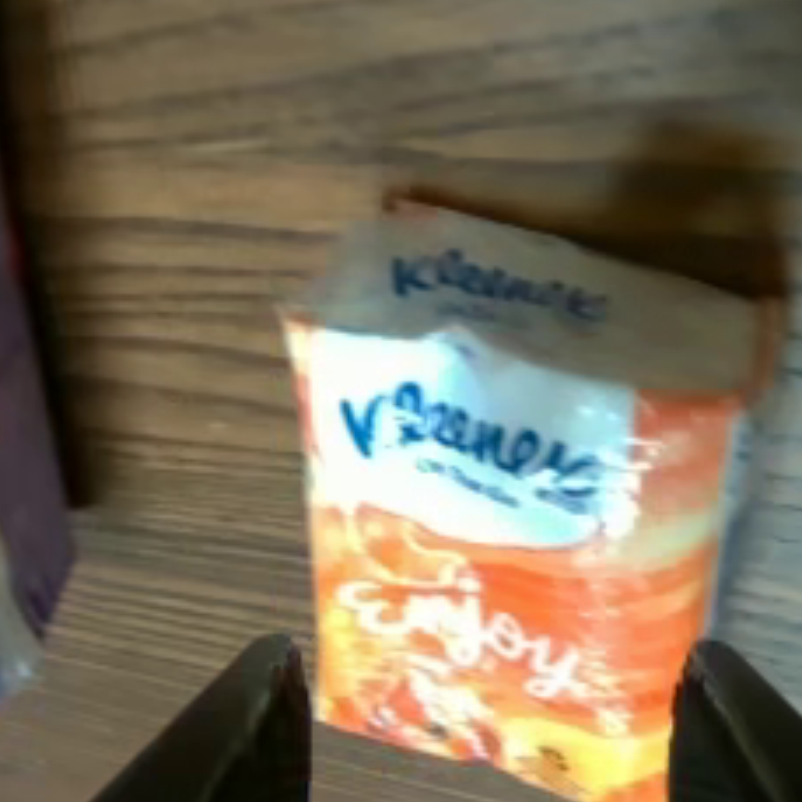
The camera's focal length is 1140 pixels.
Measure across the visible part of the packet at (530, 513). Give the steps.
Physical size ≈ 4.8 cm
Edges: (310, 461), (719, 558)
Size in pixels = √((719 − 310)² + (558 − 461)²) = 420 px
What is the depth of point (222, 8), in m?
0.14
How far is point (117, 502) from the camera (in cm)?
20.6
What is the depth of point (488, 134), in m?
0.14
